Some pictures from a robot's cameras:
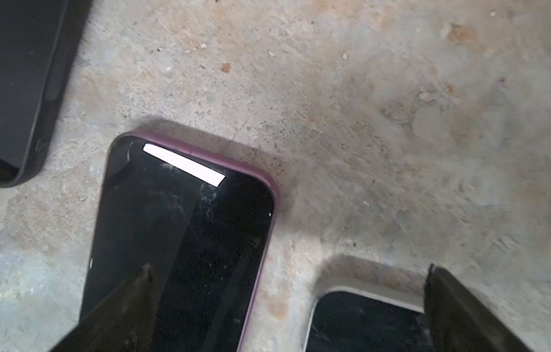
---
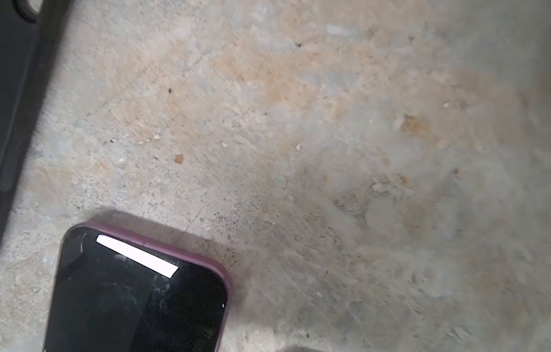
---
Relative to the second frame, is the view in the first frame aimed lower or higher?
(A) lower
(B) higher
A
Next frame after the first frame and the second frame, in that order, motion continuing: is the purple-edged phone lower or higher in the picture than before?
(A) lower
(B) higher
A
